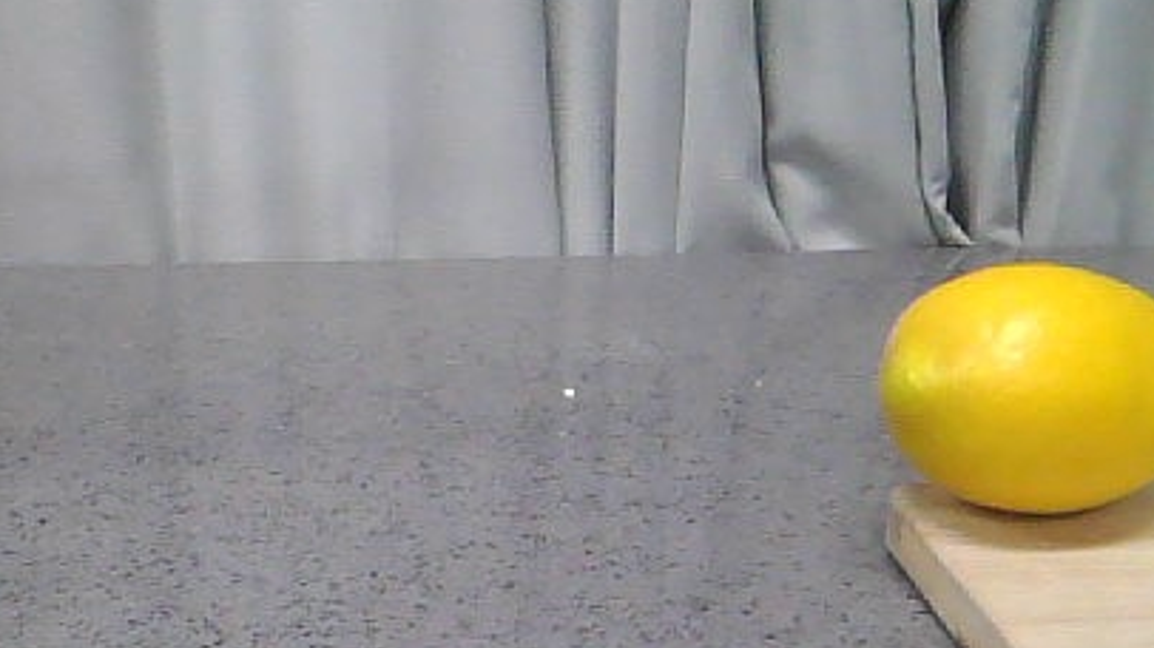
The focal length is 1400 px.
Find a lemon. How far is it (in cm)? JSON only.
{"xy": [1044, 385], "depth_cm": 33.7}
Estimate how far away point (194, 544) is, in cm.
41.2
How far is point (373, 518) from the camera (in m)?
0.425
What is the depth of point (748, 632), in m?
0.357
